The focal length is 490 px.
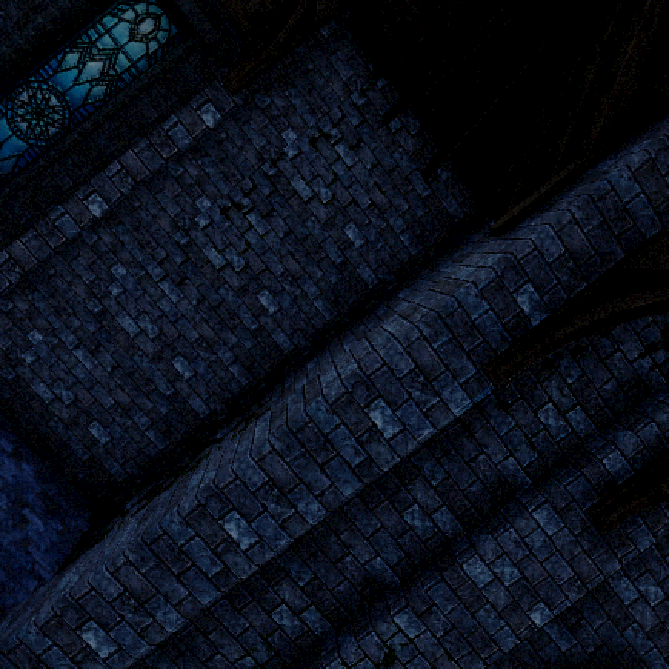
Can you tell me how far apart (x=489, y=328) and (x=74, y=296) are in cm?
565

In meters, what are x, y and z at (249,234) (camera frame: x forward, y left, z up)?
(6.84, 1.19, 1.41)

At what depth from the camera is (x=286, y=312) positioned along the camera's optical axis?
23.2ft

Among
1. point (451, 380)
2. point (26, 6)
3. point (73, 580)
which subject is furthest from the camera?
point (26, 6)

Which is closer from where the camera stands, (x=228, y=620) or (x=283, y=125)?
(x=228, y=620)

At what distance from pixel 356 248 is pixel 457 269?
271 cm

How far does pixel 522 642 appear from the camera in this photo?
15.8ft

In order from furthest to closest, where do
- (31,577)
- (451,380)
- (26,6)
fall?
(26,6) → (31,577) → (451,380)

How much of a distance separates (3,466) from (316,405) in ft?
16.2

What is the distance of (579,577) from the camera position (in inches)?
173

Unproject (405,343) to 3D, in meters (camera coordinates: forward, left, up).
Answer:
(3.90, -0.56, -0.06)

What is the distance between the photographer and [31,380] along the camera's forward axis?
6.94 m

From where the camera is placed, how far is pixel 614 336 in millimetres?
4343

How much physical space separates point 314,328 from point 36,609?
14.4ft

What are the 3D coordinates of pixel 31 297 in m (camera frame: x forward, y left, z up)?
(6.74, 4.18, 0.52)

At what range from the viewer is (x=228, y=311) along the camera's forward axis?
23.0ft

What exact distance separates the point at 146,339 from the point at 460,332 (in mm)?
4775

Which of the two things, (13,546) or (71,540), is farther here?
(71,540)

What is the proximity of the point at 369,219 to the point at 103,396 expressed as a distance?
15.0 feet

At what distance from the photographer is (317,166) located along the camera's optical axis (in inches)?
266

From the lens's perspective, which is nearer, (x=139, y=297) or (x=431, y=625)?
(x=431, y=625)

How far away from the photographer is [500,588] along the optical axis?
435cm

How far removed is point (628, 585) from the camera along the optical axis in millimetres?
4793
